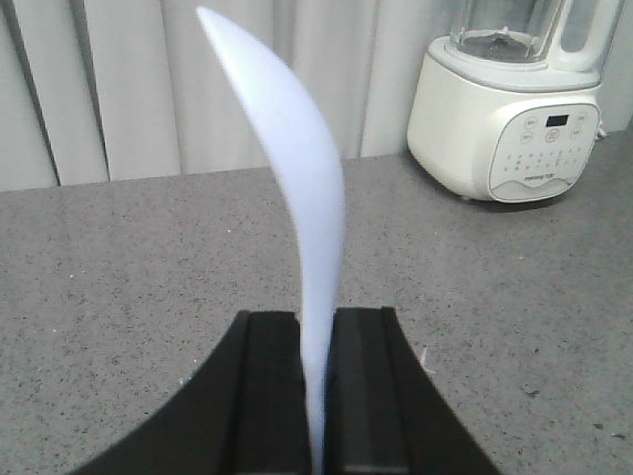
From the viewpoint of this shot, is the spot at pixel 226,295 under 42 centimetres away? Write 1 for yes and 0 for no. 0
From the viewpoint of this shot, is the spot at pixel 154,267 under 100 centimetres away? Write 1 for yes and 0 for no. 1
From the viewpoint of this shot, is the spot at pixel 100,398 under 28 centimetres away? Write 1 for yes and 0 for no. 0
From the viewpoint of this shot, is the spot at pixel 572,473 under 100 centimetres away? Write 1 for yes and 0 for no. 1
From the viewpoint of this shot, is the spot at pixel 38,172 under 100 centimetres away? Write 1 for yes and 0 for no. 1
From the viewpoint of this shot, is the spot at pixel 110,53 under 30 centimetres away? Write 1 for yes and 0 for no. 0
